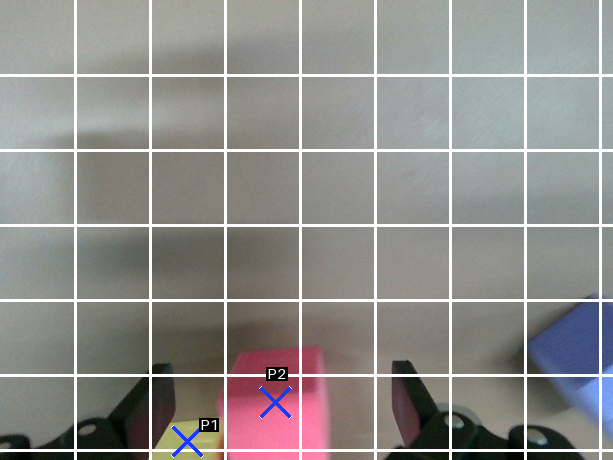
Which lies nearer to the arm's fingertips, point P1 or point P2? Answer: point P2
